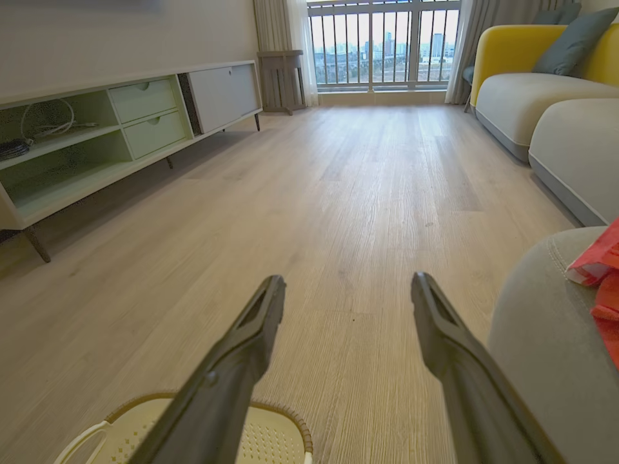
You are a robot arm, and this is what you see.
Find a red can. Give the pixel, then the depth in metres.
I can't spot any red can.
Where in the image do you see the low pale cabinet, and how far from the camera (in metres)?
(61, 142), 1.2 metres
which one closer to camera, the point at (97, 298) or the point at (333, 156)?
The point at (97, 298).
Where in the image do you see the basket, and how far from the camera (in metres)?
(268, 435), 0.5 metres
